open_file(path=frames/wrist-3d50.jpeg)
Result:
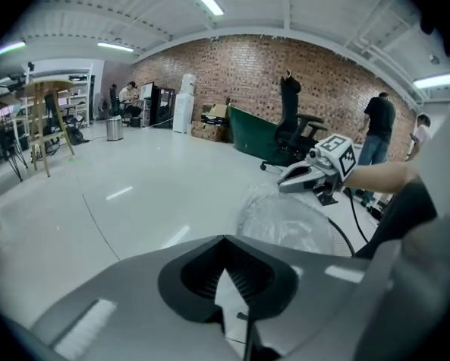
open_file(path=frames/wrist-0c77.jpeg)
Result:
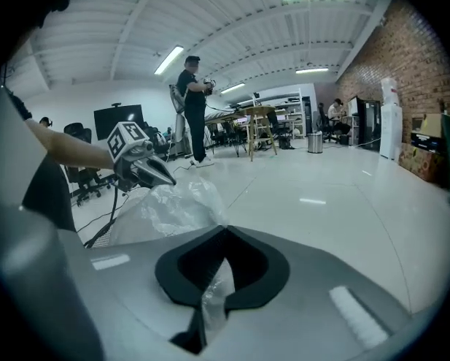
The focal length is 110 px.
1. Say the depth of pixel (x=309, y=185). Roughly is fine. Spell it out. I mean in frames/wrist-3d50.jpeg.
two hundred thirteen millimetres
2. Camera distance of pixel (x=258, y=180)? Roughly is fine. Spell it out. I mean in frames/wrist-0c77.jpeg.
eight hundred seventy-five millimetres
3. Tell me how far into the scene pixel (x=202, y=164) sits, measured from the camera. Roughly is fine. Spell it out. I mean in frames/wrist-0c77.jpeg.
one thousand eight hundred six millimetres
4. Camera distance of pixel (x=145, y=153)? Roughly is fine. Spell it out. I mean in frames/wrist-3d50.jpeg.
nine hundred eighty-one millimetres
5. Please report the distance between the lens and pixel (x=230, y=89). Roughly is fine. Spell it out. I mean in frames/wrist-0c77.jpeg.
three thousand nine hundred twenty-six millimetres
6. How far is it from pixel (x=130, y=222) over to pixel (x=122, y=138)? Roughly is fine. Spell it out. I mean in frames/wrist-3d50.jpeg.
one thousand six hundred ninety millimetres
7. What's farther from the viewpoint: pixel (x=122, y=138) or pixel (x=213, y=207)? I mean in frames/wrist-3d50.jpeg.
pixel (x=122, y=138)
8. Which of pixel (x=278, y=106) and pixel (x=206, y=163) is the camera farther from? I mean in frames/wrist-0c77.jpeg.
pixel (x=278, y=106)
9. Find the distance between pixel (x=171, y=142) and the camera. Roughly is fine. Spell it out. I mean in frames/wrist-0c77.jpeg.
two thousand eight hundred five millimetres
